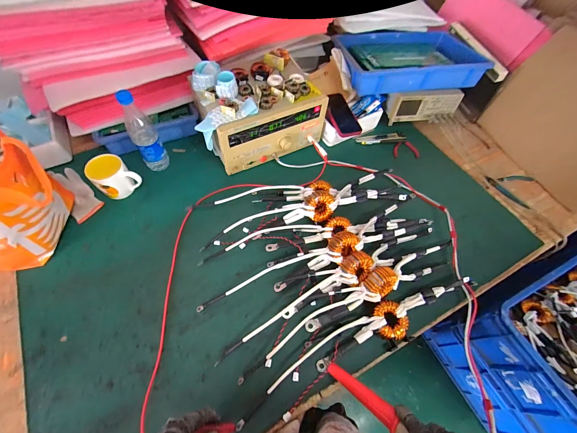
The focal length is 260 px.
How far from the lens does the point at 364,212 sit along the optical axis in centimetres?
73.1

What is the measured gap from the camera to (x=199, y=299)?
58.5 centimetres

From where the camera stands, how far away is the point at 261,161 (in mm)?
784

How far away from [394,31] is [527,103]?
62.7 centimetres

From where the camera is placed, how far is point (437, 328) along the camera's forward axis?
1.024 metres

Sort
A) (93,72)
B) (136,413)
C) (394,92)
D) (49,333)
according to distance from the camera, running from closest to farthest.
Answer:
(136,413) < (49,333) < (93,72) < (394,92)

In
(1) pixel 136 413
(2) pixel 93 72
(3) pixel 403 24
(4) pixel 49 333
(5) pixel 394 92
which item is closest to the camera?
(1) pixel 136 413

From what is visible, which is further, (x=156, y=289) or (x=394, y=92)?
(x=394, y=92)

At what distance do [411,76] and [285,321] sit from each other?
74.6 cm

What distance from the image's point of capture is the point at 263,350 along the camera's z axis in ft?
1.783

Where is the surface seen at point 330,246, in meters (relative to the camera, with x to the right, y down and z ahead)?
(0.098, 0.069, 0.606)

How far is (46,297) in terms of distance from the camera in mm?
567

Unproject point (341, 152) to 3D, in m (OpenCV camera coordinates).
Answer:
(0.173, -0.213, 0.864)

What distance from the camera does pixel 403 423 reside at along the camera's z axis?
38.8 centimetres

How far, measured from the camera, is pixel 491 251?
746 mm

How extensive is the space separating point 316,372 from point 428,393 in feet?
3.251

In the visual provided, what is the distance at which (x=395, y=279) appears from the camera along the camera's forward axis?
56.5 cm

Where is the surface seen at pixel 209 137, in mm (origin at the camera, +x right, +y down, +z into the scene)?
(-201, -200, 655)

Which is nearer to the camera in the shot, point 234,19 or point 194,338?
point 194,338

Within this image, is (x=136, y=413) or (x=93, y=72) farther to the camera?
(x=93, y=72)

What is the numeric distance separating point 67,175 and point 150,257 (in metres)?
0.367

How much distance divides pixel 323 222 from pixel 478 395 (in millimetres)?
897

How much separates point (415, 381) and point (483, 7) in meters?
1.507
